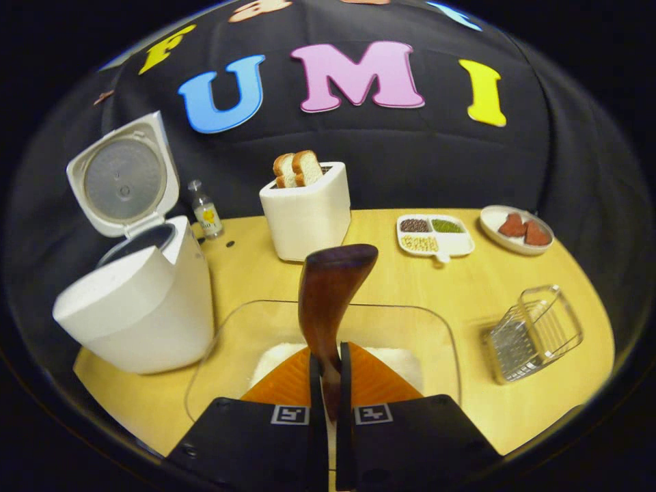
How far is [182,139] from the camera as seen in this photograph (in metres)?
0.55

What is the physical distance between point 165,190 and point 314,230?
0.973ft

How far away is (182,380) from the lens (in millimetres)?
208

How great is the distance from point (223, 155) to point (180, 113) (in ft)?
0.91

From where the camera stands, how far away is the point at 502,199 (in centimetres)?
59.6

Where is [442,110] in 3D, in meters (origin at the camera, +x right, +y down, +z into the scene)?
(0.335, -0.456, 0.459)

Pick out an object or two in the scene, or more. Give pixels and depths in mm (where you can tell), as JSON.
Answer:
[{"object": "divided dish", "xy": [435, 236], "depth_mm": 418}, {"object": "clear container", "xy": [219, 355]}, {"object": "cooker", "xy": [137, 307]}, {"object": "wooden spoon", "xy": [329, 294]}, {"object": "plate", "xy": [495, 220], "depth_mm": 431}, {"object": "metal mesh chopstick holder", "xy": [534, 331]}]

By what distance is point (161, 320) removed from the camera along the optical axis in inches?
6.03

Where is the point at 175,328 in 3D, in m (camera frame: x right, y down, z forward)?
(-0.158, 0.095, 0.170)

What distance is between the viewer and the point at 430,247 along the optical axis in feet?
1.28

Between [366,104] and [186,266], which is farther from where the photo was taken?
[366,104]

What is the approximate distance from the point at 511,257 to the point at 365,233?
0.33 metres

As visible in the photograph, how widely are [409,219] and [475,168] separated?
1.195 feet

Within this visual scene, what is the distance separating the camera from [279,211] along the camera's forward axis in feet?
1.17

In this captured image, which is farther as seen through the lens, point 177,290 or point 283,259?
point 283,259

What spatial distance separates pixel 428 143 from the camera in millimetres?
536

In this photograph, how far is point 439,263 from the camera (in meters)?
0.36

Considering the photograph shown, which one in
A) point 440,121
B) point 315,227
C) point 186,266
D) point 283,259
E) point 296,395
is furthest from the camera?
point 440,121
